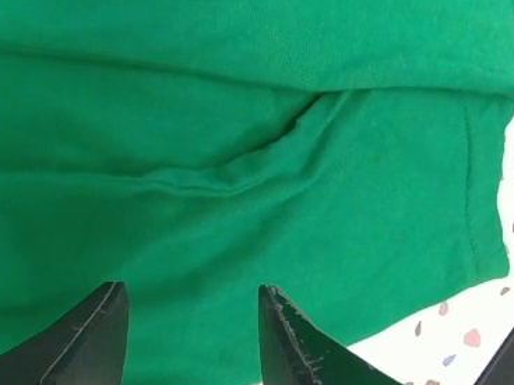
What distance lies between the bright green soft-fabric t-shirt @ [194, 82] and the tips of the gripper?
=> It measures 0.074 m.
